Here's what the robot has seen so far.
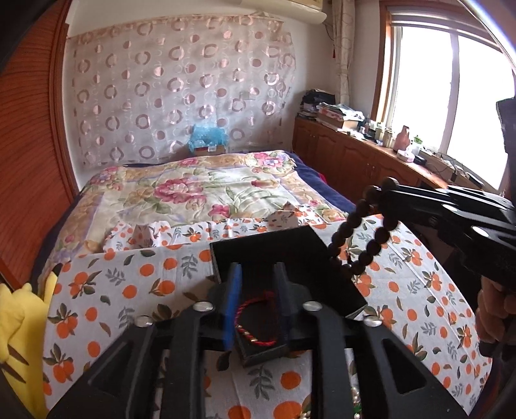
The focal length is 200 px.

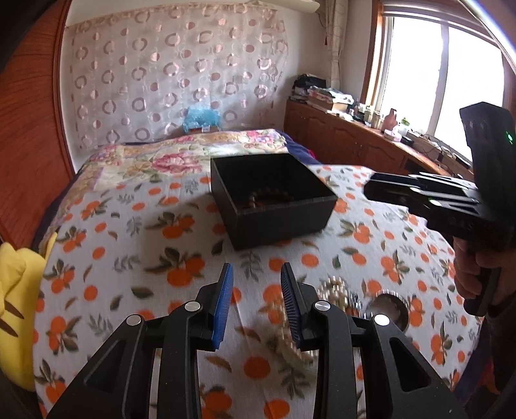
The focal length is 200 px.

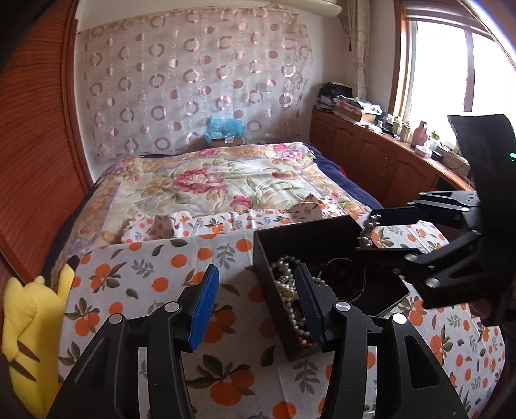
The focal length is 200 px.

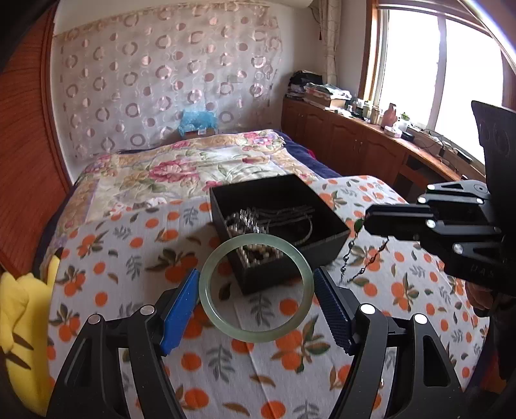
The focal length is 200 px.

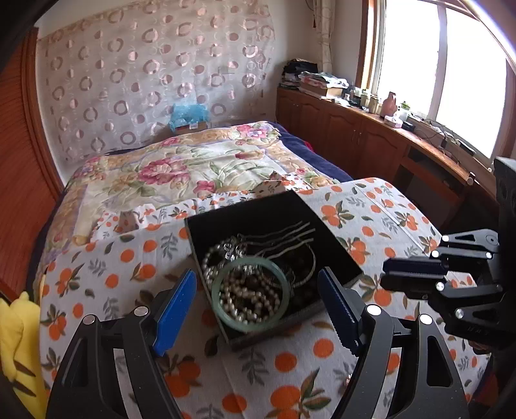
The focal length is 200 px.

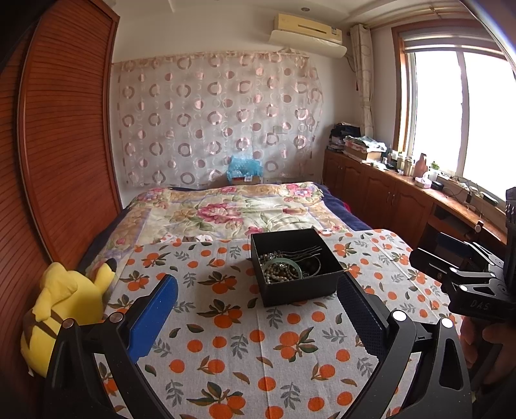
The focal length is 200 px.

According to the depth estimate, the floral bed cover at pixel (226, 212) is 1170 millimeters from the camera.
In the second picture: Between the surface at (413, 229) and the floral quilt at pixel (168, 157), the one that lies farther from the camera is the floral quilt at pixel (168, 157).
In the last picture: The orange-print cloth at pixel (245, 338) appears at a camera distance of 237 millimeters.
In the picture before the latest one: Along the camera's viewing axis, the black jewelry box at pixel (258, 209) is 218 millimeters out.
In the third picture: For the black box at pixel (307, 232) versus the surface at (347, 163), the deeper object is the surface at (347, 163).
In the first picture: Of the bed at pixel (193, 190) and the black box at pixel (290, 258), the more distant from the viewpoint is the bed.
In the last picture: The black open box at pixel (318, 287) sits 284 millimeters from the camera.
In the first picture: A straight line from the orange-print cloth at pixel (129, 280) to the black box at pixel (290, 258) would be 219 millimeters long.
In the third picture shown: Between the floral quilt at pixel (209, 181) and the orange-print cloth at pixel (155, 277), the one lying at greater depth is the floral quilt.
